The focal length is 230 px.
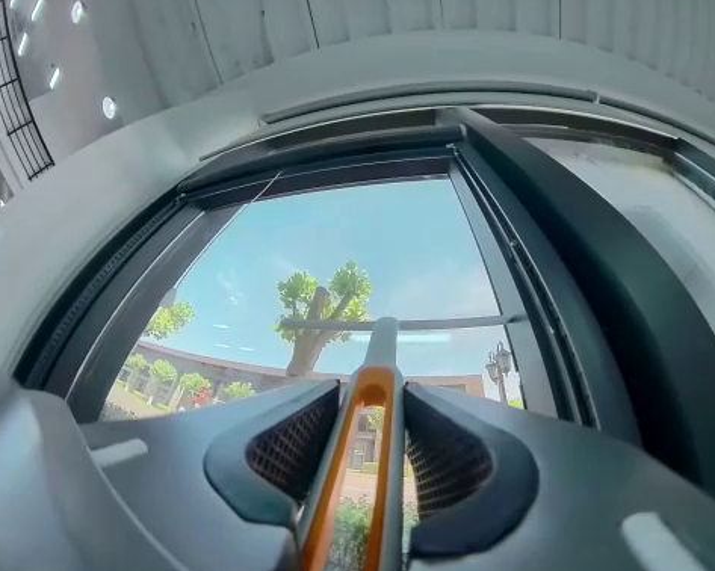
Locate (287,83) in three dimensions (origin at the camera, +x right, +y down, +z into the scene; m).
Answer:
(-0.383, -1.037, 0.920)

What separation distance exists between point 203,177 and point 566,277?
2.669 ft

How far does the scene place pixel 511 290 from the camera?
0.199 meters

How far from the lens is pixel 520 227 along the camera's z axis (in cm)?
19.4

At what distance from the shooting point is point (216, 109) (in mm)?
727

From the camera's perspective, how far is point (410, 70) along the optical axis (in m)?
0.786

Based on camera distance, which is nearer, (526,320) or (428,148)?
(526,320)

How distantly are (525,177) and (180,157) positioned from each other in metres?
0.964

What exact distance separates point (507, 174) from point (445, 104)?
389 millimetres

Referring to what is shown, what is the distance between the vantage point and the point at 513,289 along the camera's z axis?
0.195 m

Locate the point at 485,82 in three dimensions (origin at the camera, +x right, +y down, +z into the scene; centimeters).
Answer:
(57.7, -93.5, 72.4)

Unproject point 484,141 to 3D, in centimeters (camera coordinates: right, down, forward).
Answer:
(22.3, -25.6, 32.4)

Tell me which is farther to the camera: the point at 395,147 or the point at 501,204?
the point at 395,147

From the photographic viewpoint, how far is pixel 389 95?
0.852 meters

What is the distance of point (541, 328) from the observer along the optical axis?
0.493ft

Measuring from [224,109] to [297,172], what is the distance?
0.729 metres

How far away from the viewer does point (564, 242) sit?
154 millimetres

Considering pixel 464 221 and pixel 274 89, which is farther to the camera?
pixel 274 89

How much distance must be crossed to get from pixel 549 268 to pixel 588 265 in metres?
0.033

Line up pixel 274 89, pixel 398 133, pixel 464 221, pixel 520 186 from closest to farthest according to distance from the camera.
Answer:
1. pixel 520 186
2. pixel 464 221
3. pixel 398 133
4. pixel 274 89

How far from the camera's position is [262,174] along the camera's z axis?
0.512m

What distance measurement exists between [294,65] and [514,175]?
1.307 meters

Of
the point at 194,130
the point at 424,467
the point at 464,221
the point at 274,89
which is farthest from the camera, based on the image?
the point at 274,89
